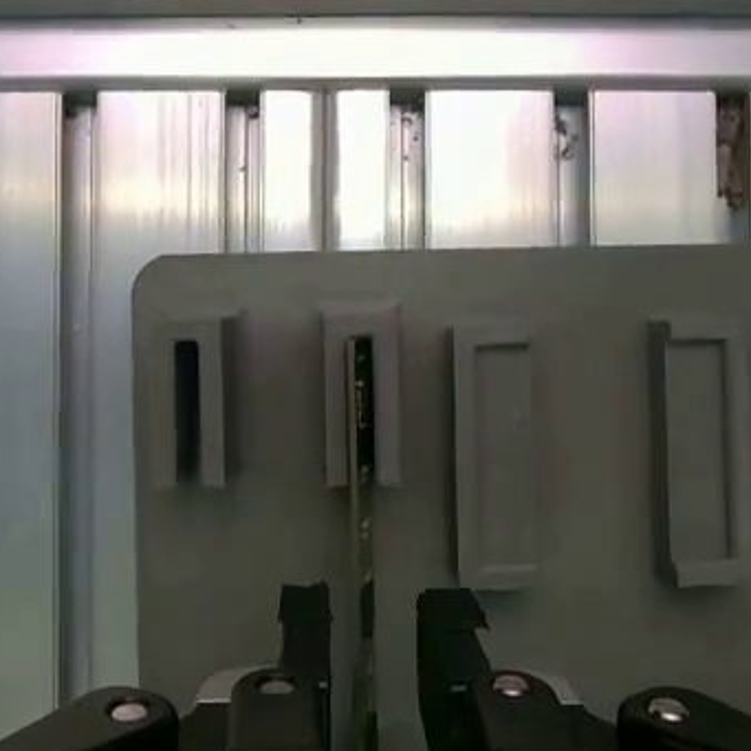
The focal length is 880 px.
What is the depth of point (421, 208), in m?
0.213
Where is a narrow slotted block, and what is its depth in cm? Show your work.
Position in the image: (699, 353)
Edge pixels: (699, 315), (703, 584)
Apparent span = √((703 − 699)² + (584 − 315)²) = 269 px
Real span ≈ 5.9 cm
Depth = focal length × real span / apparent span = 880 × 5.9 / 269 = 19.3 cm
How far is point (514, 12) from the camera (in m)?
0.214
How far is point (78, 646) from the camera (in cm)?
21.0
